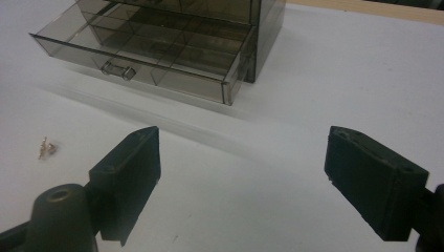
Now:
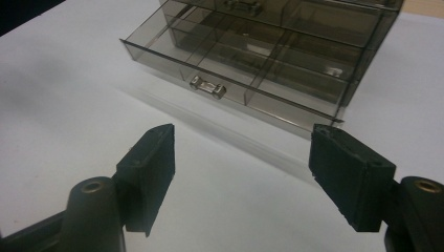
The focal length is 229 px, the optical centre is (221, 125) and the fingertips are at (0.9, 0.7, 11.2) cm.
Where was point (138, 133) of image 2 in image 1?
[59, 126]
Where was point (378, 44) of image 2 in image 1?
[258, 19]
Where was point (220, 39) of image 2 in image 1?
[137, 31]
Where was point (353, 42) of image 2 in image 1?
[239, 20]
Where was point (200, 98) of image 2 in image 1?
[122, 87]
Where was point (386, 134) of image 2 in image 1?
[289, 102]
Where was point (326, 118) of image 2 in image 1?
[215, 82]
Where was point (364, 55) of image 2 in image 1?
[250, 31]
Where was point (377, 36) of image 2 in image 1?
[254, 12]
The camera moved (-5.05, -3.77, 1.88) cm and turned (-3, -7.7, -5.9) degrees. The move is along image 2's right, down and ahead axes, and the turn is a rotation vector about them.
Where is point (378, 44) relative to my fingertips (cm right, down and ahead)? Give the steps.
Match in image 1: (258, 19)
Lens distortion: small
With the camera's turn undone = (258, 19) rotated by (3, 7.7, 5.9) degrees = (304, 6)
Disparity in x = 304 - 378 = -74 px
Pixels from centre = 304 - 221 = 83 px
Depth = (focal length * move right - pixels from centre * move ahead) / disparity = (229 * (-5.05) - 83 * 1.88) / (-74) = (-1156.45 - 156.04) / (-74) = -1312.49 / (-74) = 17.7 cm
Right of the camera ~ 12.3 cm
Down from the camera ~ -6.4 cm
From the fingertips = (right, down, depth) - fingertips = (12.3, -6.4, 17.7) - (0.9, 0.7, 11.2) = (11.4, -7.1, 6.5) cm
Between the fingers? no
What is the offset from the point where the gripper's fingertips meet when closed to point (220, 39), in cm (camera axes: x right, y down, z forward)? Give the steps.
Match in image 1: (137, 31)
Lens distortion: small
With the camera's turn undone = (137, 31) rotated by (3, 7.7, 5.9) degrees = (179, 14)
Disparity in x = 179 - 220 = -41 px
Pixels from centre = 179 - 221 = -42 px
Depth = (focal length * move right - pixels from centre * move ahead) / disparity = (229 * (-5.05) - (-42) * 1.88) / (-41) = (-1156.45 - (-78.96)) / (-41) = -1077.49 / (-41) = 26.3 cm
Right of the camera = (x - centre x) * depth / focal length = (220 - 221) * 26.3 / 229 = -0.1 cm
Down from the camera = (y - centre y) * depth / focal length = (39 - 125) * 26.3 / 229 = -9.9 cm
From the fingertips = (right, down, depth) - fingertips = (-0.1, -9.9, 26.3) - (0.9, 0.7, 11.2) = (-1.0, -10.6, 15.1) cm
Between the fingers? no
